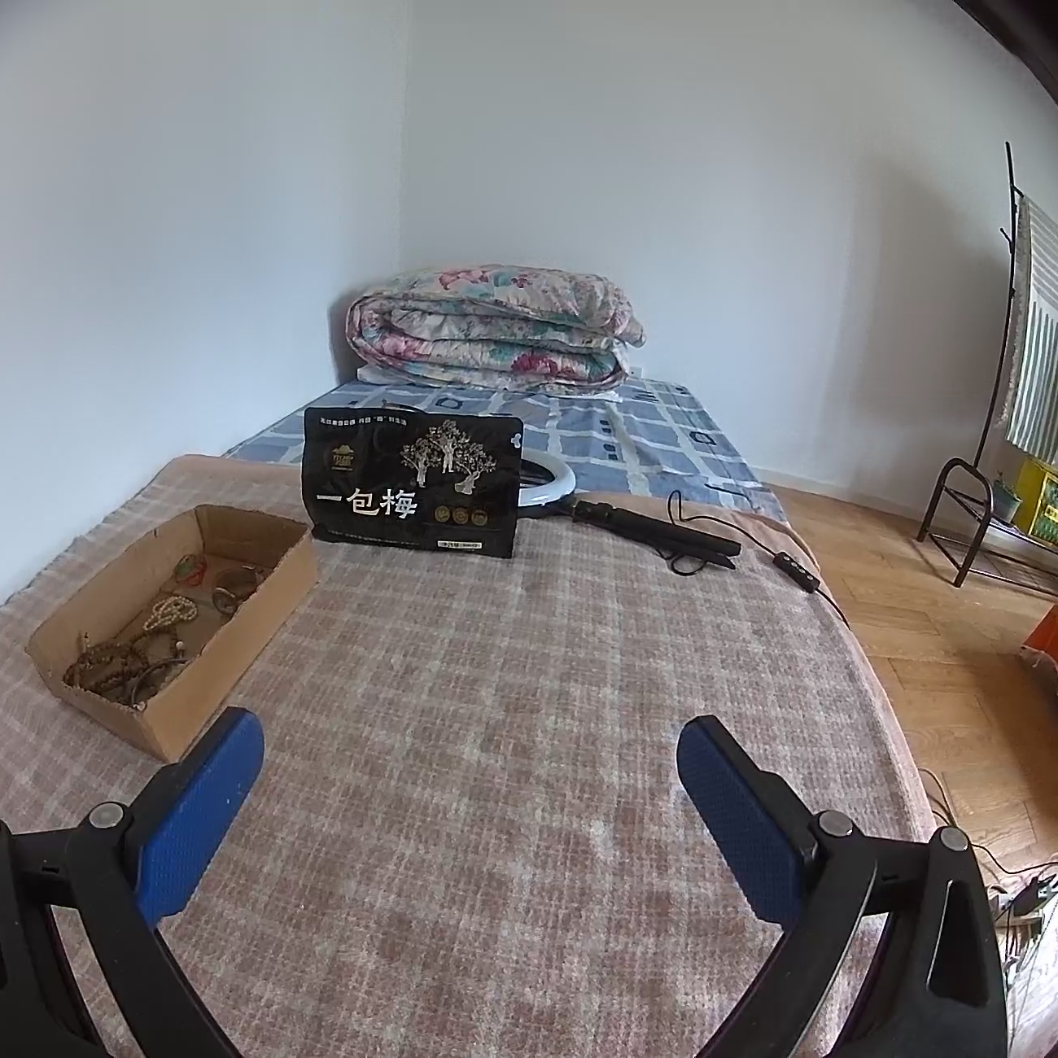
[request] Rotating the image by a half turn, which half holds the cardboard box at <120, 596>, left or right?
[reply] Right.
[request] Swinging the camera left or right would put the cardboard box at <120, 596> closer to the centre of view. Which is it?
[reply] Left.
